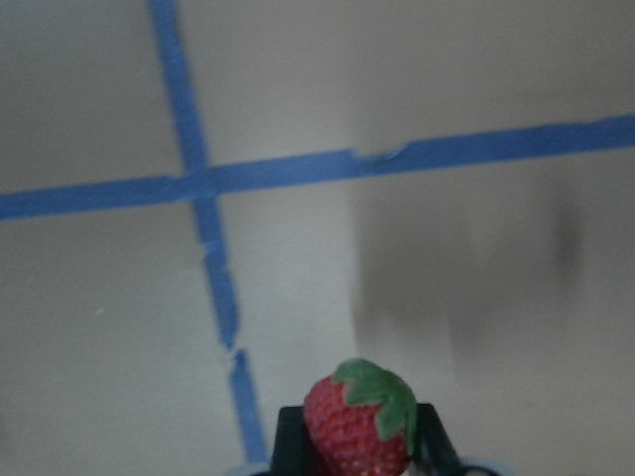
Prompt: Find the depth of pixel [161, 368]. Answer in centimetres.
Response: ~20.1 centimetres

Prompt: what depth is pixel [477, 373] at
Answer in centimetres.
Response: ~18.3 centimetres

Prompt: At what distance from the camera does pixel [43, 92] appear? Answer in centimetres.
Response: ~18.1 centimetres

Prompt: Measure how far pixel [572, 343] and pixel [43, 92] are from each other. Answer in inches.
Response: ~7.8 inches

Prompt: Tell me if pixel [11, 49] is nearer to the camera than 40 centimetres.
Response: yep

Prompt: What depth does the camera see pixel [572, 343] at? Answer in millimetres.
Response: ~175 millimetres

